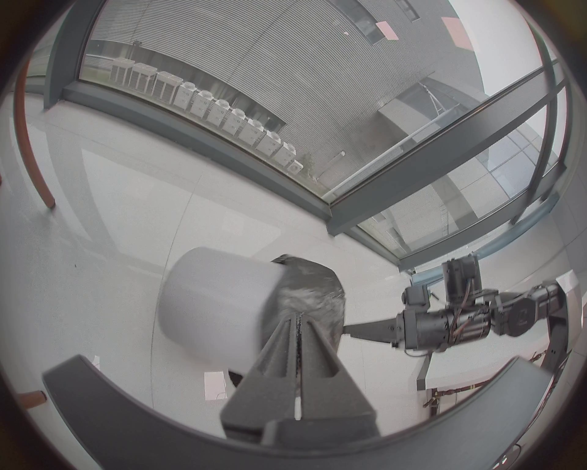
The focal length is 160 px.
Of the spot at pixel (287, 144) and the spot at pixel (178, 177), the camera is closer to the spot at pixel (178, 177).
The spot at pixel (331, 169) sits 0.702 metres from the camera.
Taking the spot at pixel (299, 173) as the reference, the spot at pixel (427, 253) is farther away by 0.746 metres.
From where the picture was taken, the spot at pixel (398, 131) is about 0.508 metres away.
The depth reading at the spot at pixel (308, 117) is 0.494 metres.
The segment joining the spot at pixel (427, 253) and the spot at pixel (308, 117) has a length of 1.858 metres.
